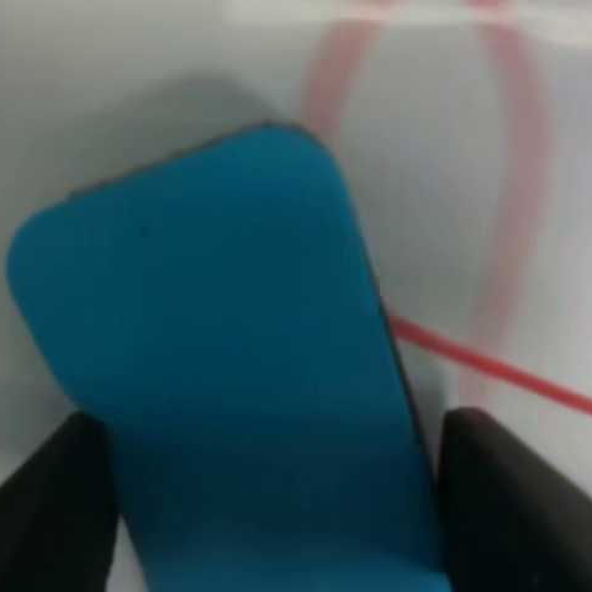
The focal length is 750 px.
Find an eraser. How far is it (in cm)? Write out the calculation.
Location: (234, 371)
Edges: (108, 434), (394, 346)
Apparent size = sqrt((394 - 108)^2 + (434 - 346)^2) = 299 px
Real size: about 4.2 cm
Depth = focal length * real size / apparent size = 750 * 4.2 / 299 = 10.5 cm
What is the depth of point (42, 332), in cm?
10.5
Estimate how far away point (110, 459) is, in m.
0.110
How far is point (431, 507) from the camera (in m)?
0.108
